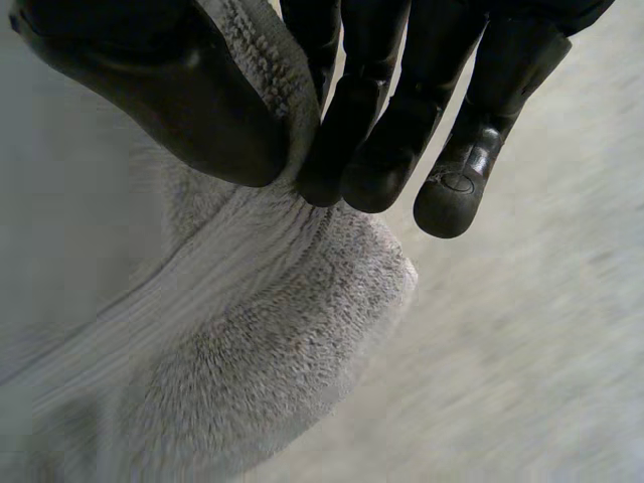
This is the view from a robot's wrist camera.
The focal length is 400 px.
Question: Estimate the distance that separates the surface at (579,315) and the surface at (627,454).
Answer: 16.6 cm.

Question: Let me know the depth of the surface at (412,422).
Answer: 45.3 cm.

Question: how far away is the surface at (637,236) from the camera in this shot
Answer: 48.5 cm.

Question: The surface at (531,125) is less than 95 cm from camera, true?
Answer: Yes.

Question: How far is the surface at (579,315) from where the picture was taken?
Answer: 47.2 cm.

